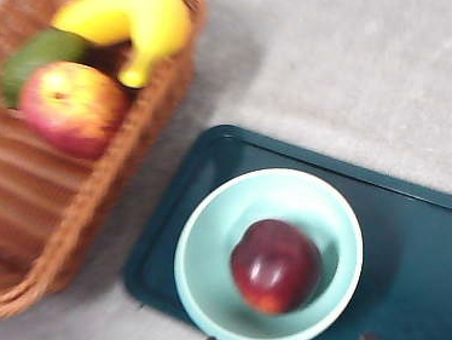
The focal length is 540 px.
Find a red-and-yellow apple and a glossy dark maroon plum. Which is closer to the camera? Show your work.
Red-and-yellow apple: at (74, 108), depth ≈ 40.1 cm
Glossy dark maroon plum: at (276, 265), depth ≈ 33.8 cm
Comparison: 33.8 < 40.1
Closer to the camera: glossy dark maroon plum
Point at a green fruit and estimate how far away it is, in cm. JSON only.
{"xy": [38, 56], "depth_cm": 43.1}
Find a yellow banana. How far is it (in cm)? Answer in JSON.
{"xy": [127, 16], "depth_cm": 42.3}
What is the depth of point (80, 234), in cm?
37.9
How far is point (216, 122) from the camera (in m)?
0.464
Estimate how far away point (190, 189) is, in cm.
44.1
